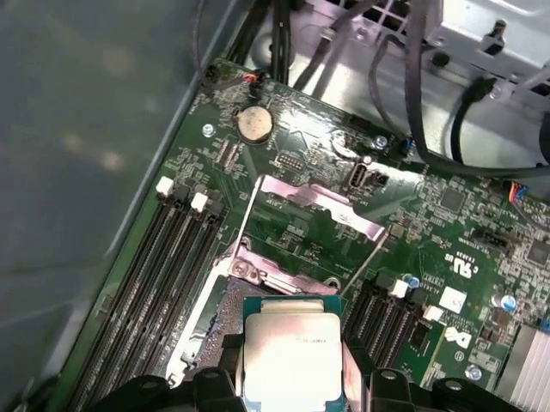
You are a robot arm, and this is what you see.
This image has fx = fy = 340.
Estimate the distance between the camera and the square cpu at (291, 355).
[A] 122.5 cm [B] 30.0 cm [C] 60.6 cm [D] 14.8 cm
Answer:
D
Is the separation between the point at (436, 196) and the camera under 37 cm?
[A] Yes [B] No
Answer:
A
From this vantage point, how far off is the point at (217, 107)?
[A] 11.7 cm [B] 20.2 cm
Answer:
B
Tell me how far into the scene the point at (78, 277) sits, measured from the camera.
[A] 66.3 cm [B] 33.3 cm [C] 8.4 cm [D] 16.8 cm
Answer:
D
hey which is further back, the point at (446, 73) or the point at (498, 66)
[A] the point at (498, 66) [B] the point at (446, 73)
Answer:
B
